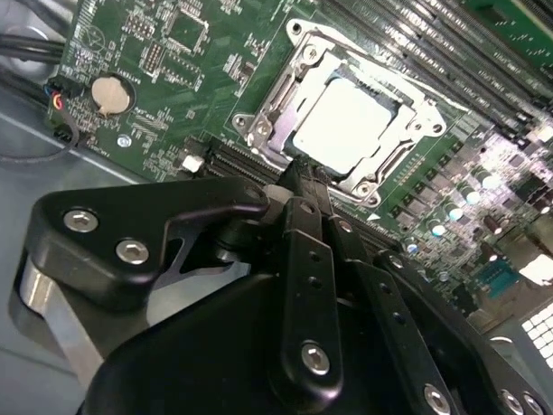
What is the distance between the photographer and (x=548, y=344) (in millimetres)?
206

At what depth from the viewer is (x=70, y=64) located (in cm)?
18.6

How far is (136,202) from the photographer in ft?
0.27

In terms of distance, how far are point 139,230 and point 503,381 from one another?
8.9cm

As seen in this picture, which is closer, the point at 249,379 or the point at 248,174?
the point at 249,379

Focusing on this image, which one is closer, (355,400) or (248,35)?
(355,400)

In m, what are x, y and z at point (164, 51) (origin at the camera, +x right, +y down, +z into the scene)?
(-0.057, -0.080, 0.181)

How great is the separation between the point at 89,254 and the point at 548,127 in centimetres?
21.0

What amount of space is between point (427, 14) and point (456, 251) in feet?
0.50

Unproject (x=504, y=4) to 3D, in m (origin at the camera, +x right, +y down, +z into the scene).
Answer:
(0.101, -0.090, 0.156)

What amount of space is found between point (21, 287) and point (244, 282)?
0.152ft

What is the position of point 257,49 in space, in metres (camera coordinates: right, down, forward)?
(-0.010, -0.080, 0.179)

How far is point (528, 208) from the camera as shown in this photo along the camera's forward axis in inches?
8.74

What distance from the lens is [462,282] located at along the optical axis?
0.840 ft

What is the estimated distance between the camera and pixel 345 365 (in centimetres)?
7.2

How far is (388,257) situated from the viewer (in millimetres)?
118

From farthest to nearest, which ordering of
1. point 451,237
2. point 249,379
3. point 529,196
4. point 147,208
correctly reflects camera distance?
point 451,237
point 529,196
point 147,208
point 249,379

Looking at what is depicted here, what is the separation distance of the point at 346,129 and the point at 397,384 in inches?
5.77

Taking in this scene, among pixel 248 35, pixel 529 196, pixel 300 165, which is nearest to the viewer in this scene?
pixel 300 165

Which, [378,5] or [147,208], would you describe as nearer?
[147,208]

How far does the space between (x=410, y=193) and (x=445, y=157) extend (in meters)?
0.03

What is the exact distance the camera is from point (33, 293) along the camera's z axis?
72 mm

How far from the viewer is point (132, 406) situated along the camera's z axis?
50 millimetres
